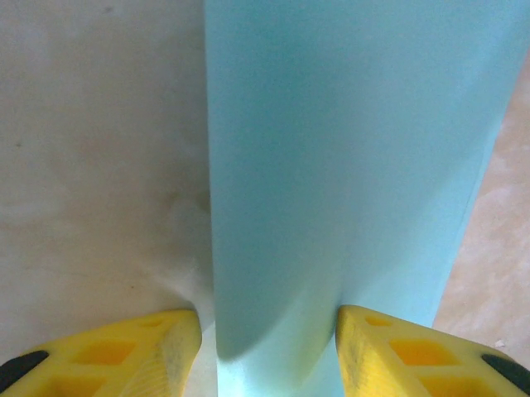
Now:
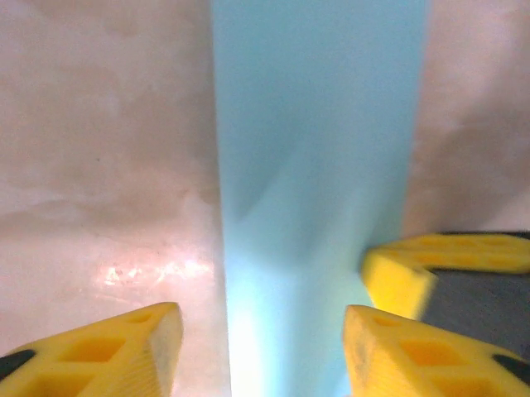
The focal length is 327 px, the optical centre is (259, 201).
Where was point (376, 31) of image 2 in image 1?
out of view
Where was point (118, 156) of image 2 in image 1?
[58, 141]
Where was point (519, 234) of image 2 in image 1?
out of view
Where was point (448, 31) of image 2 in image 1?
out of view
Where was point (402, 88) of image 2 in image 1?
[504, 43]
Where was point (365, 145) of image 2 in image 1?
[440, 127]
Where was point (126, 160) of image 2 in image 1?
[74, 148]
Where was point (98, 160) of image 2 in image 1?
[23, 147]
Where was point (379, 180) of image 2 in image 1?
[448, 177]
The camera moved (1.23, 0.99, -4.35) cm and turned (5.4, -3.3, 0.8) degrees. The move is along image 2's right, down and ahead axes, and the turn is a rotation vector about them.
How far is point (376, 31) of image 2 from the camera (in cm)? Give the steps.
Match in image 1: out of view, so can't triangulate
Estimated depth ≈ 11.7 cm
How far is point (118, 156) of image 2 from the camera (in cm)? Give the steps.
Match in image 1: (58, 141)
Lens distortion: small
Corrected for the turn = (58, 141) rotated by (-5.4, 3.3, -0.8) degrees = (85, 176)
Shift in x = 85 - 118 = -33 px
Pixels from centre = 85 - 259 = -174 px
Depth = (focal length · move right - pixels from centre · move ahead) / shift = (327 · 1.23 - (-174) · (-4.35)) / (-33) = (402.21 - 756.9) / (-33) = -354.69 / (-33) = 10.7 cm
